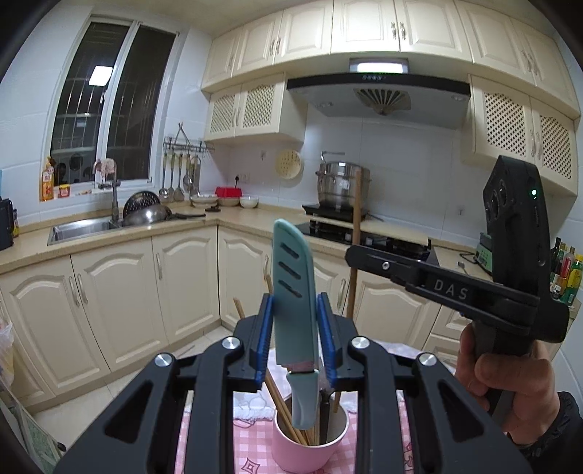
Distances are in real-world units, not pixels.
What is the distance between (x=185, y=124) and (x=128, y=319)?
1412 mm

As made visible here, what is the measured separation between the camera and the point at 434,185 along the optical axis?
1.12 metres

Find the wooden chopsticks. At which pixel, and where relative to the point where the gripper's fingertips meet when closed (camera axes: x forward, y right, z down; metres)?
[282,405], offset (0.062, -0.011, 0.136)

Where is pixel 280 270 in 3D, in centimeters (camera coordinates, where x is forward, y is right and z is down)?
(11.3, -0.7, 1.3)

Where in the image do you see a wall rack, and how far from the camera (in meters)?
(186, 146), 1.474 meters

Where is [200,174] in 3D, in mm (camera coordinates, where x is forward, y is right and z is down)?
(1679, -766, -568)

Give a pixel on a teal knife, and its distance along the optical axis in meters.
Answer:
(293,292), 0.114 meters

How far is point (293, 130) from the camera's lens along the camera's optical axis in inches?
53.02

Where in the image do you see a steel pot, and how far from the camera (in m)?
[343, 182], 1.044 m

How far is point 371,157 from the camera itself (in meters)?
1.29

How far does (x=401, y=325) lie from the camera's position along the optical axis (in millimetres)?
814

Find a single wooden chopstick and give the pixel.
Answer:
(355, 233)

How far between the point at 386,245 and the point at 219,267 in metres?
0.96

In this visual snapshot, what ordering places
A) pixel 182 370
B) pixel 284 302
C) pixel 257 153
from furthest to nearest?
1. pixel 257 153
2. pixel 284 302
3. pixel 182 370

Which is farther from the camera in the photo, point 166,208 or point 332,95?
point 166,208

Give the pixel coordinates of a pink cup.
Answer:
(310, 451)

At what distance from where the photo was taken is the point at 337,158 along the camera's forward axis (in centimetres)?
110.6

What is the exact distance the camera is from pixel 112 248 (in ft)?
2.41

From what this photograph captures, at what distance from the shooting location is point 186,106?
1351 mm

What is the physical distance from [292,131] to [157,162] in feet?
3.26

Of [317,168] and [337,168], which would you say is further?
[317,168]

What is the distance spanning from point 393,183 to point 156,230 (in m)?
1.34

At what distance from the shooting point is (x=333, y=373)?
0.07m
